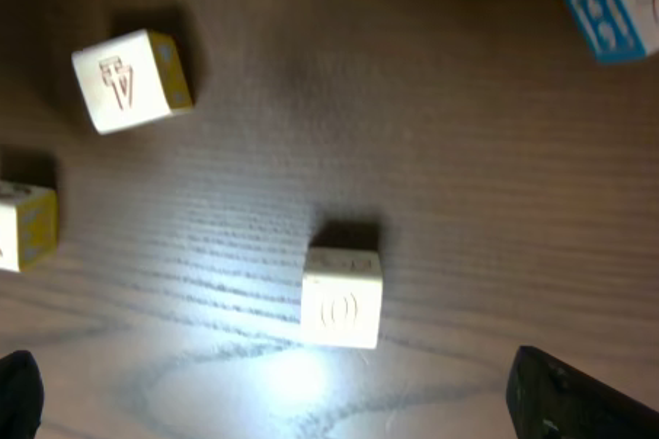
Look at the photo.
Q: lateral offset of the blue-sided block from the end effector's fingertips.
Right by 0.108 m.

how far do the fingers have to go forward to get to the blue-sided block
About 0.099 m.

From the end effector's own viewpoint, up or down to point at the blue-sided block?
Up.

